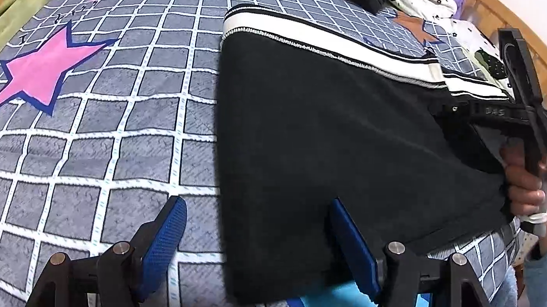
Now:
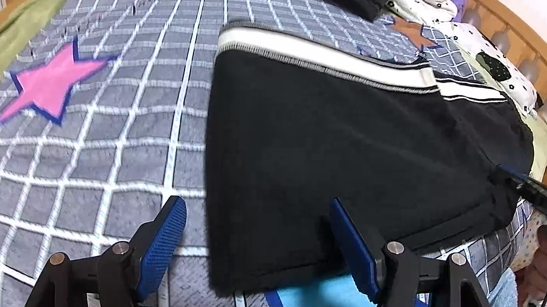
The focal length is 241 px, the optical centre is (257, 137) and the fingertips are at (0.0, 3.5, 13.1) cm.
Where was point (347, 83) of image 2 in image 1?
[359, 72]
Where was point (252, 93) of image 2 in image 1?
[265, 79]
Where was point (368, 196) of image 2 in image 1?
[379, 192]
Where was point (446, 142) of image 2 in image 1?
[453, 137]
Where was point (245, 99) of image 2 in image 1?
[258, 85]
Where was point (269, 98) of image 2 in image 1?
[284, 84]
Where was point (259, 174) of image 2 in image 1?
[272, 167]
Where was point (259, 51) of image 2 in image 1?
[269, 35]
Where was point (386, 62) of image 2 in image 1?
[396, 54]
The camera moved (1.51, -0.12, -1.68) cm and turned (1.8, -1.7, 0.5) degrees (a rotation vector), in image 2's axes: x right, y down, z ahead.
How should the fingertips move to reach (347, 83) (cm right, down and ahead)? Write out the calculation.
In image 1: (359, 72)
Lens distortion: too large to triangulate
Depth by eye ~ 22.8 cm
Right of the camera ~ 9.1 cm
Down from the camera ~ -5.5 cm
From the fingertips = (right, down, depth) - fingertips = (9.1, -5.5, 22.8) - (0.0, 3.5, 13.1) = (9.1, -9.0, 9.7) cm
Between the fingers? no
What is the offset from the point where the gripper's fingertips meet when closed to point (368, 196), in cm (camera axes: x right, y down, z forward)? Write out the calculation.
In image 1: (379, 192)
Lens distortion: too large to triangulate
Depth by eye ~ 13.9 cm
Right of the camera ~ 7.1 cm
Down from the camera ~ 3.8 cm
From the fingertips = (right, down, depth) - fingertips = (7.1, 3.8, 13.9) - (0.0, 3.5, 13.1) = (7.1, 0.3, 0.8) cm
Between the fingers? no
